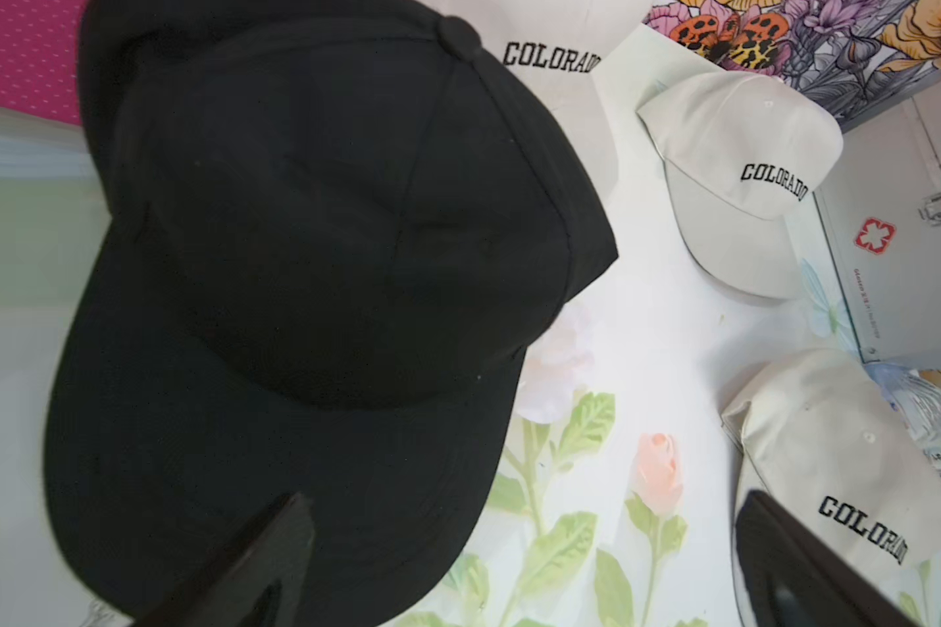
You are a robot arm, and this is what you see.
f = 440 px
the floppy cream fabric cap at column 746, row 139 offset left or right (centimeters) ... right 20.4
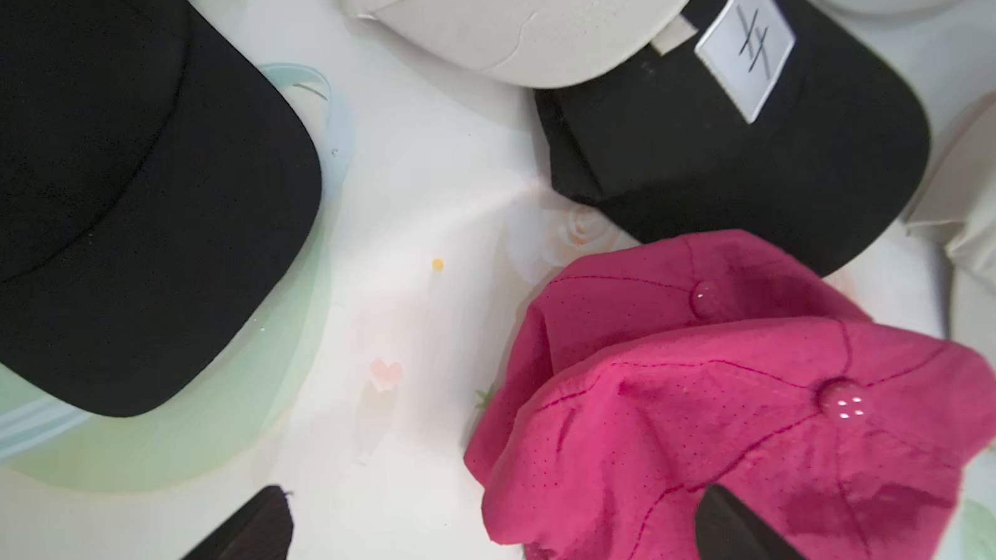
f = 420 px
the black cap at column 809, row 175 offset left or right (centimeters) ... right 16.7
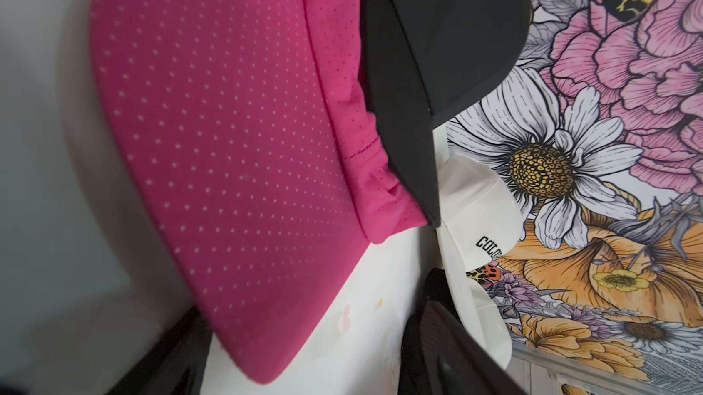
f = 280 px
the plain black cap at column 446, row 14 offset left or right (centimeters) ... right 8.0
